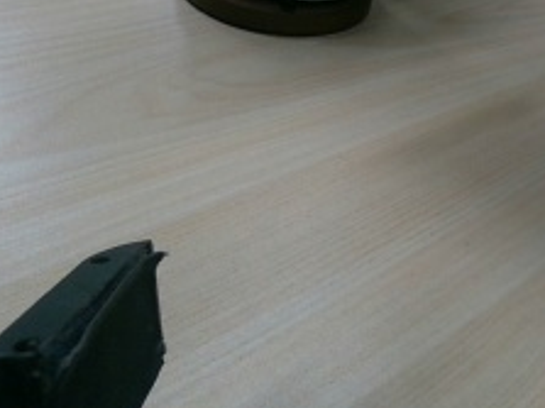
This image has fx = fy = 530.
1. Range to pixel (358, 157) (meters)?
Its depth is about 0.205 m.
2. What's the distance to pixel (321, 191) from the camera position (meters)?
I'd estimate 0.188 m.
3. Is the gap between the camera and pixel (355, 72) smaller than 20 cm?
no
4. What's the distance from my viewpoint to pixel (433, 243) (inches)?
6.9 in.
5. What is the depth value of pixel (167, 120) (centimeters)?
Close to 20.6 cm.
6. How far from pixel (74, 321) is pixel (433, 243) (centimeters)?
Roughly 13.3 cm.
